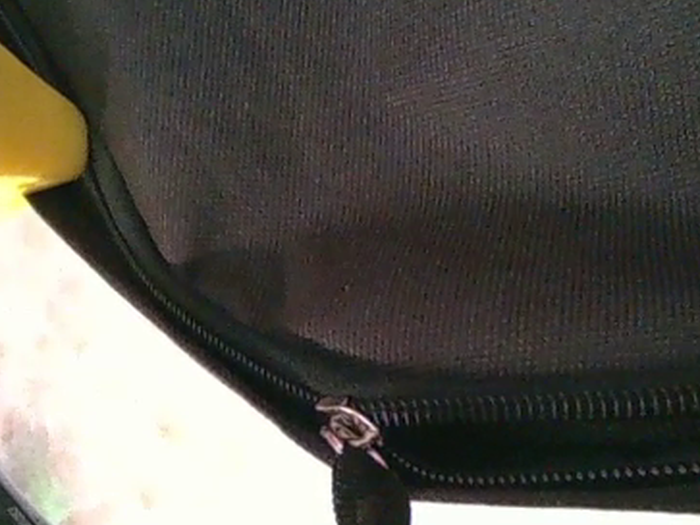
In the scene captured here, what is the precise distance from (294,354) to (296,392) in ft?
0.036

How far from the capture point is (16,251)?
1.437 feet

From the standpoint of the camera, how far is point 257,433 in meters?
0.314

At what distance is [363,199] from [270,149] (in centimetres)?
2.2

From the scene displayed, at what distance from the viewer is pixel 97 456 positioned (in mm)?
383

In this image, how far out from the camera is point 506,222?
0.141m

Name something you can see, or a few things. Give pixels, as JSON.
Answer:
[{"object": "metal slider", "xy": [346, 431]}]

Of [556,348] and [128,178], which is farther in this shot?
[128,178]

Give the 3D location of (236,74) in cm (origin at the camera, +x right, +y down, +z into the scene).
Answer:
(-2.3, -3.8, 15.8)

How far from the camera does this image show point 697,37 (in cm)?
11.9

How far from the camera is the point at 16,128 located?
159mm

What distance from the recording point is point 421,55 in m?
0.145

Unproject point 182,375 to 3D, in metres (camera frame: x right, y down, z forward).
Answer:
(-0.076, 0.052, 0.345)

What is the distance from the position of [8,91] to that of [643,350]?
0.133m

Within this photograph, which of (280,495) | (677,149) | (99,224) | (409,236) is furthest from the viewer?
(280,495)

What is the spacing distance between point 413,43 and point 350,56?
13 mm

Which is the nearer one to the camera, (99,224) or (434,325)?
(434,325)

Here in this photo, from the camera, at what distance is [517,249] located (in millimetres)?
140
